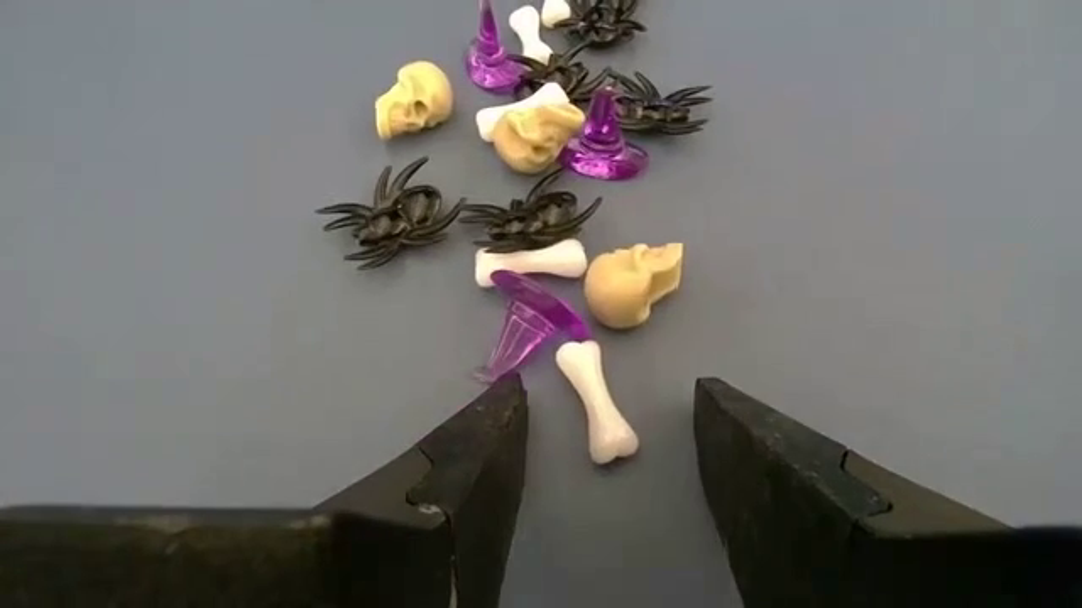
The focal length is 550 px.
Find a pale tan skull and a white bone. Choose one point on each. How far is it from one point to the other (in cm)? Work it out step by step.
Pale tan skull: pixel (415, 107), depth ≈ 14.3 cm
White bone: pixel (614, 439), depth ≈ 10.4 cm
Gap across the image ≈ 9.1 cm
Depth gap = 14.3 - 10.4 = 3.9 cm
Distance = √(gap across the image² + depth gap²) = √(9.1² + 3.9²) = 9.9 cm
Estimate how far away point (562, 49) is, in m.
0.162
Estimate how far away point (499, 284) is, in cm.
12.1
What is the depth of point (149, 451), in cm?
10.8
